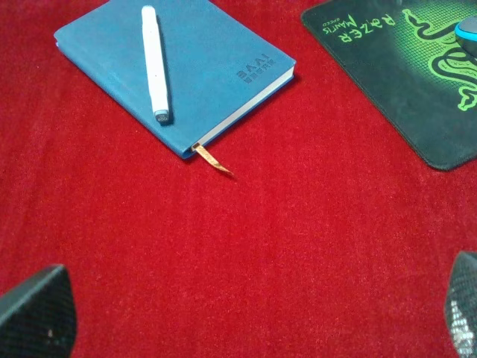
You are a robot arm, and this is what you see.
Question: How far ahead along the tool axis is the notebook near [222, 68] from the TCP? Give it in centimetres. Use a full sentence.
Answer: Moving straight along its axis, the tool tip reaches the level of the notebook near [222, 68] after 35.6 centimetres.

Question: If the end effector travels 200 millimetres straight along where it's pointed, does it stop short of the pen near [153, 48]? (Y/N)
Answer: Y

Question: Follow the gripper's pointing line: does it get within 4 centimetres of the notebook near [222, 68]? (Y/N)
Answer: Y

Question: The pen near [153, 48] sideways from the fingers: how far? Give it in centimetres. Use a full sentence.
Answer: The off-center distance of the pen near [153, 48] from the gripper centerline is 9.1 centimetres to the left.

